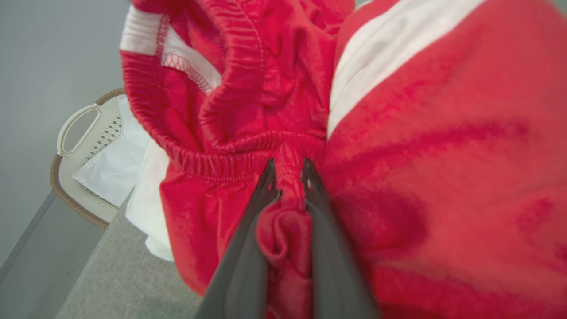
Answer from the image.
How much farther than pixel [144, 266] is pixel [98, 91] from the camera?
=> 35.3 centimeters
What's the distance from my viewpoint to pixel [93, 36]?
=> 42.6 centimeters
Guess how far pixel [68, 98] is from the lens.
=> 43.4 centimeters
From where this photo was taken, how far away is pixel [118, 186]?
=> 43.1 centimeters
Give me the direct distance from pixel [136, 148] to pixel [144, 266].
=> 43.8 centimeters
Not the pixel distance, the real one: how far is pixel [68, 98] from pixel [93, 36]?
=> 14.1 centimeters
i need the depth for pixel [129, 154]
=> 46.4 centimeters
